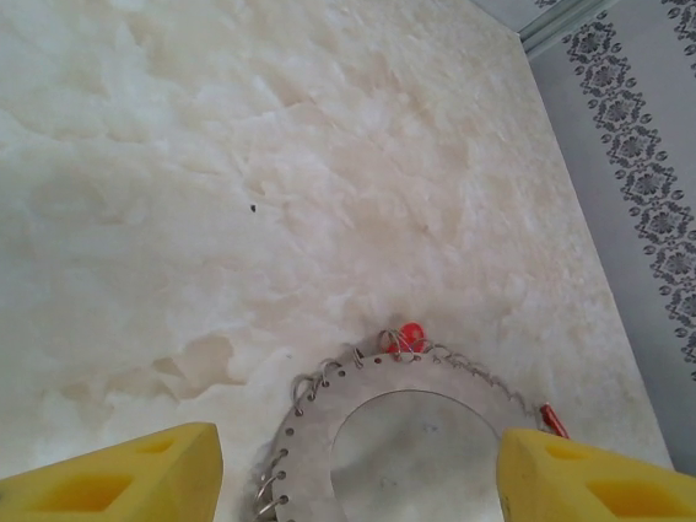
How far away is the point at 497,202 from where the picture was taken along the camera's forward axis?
491 mm

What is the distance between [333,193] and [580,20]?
0.646 m

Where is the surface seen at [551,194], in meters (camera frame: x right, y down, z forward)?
(0.257, -0.083, 0.604)

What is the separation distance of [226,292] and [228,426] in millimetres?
65

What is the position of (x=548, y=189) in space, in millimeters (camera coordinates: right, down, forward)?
(250, -89, 599)

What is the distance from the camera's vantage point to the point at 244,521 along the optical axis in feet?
0.692

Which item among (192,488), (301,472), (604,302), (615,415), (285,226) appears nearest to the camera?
(192,488)

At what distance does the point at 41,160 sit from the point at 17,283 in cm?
5.6

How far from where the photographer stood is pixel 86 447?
182 millimetres

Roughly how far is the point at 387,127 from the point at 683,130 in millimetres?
497

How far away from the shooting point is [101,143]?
22.9 cm

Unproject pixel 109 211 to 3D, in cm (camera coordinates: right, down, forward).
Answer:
(-10.8, -2.2, 22.0)

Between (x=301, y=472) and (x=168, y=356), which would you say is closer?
(x=168, y=356)

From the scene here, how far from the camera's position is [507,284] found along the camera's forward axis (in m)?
0.447

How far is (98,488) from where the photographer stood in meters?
0.072

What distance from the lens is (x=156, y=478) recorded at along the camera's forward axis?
68 millimetres

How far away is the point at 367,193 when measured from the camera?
1.151 ft

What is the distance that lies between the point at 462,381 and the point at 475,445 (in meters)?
0.046

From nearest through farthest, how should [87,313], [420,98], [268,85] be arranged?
[87,313] < [268,85] < [420,98]

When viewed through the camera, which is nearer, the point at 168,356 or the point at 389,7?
the point at 168,356

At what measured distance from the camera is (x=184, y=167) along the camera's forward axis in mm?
255

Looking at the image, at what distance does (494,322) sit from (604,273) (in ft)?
1.056

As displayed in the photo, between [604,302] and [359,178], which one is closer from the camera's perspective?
[359,178]
